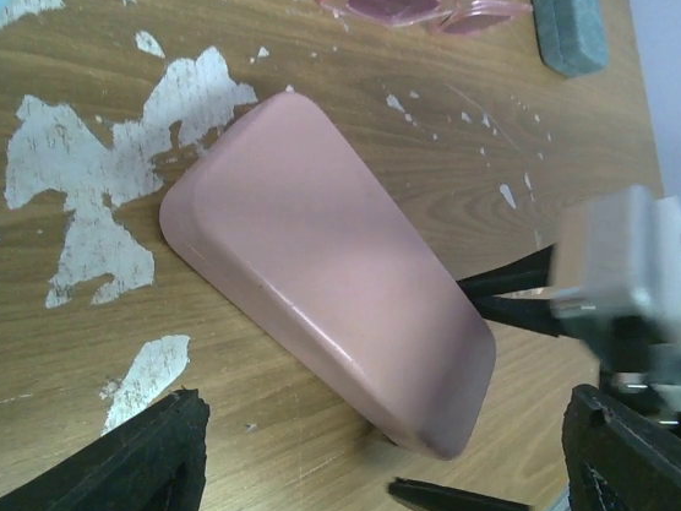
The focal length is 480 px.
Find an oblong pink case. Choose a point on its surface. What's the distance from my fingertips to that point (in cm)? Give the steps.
Where the fingertips would meet: at (385, 418), depth ≈ 9.5 cm
Oblong pink case: at (281, 216), depth ≈ 15.8 cm
Forward = object depth - fingertip depth = 15.8 - 9.5 = 6.3 cm
Right of the fingertips ≈ -3.4 cm
Down from the fingertips ≈ -4.4 cm
Straight-line distance = √(forward² + right² + down²) = √(6.3² + (-3.4)² + (-4.4)²) = 8.4 cm
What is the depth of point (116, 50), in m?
0.157
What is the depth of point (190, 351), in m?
0.161
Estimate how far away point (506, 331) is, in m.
0.304
